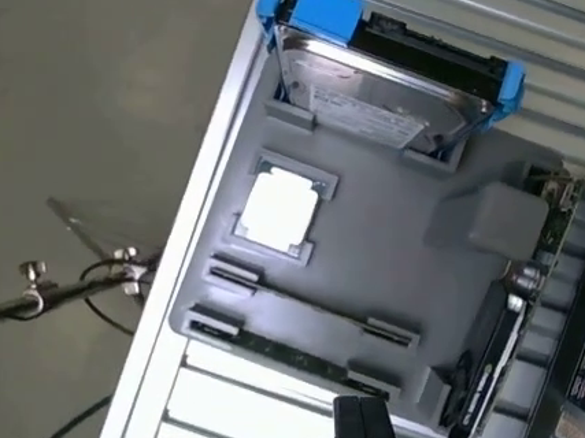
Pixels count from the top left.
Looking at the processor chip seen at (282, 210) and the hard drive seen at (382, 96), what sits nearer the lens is the hard drive.
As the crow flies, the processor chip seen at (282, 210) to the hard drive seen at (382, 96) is 126 millimetres.
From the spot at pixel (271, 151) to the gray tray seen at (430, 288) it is 142 millimetres.
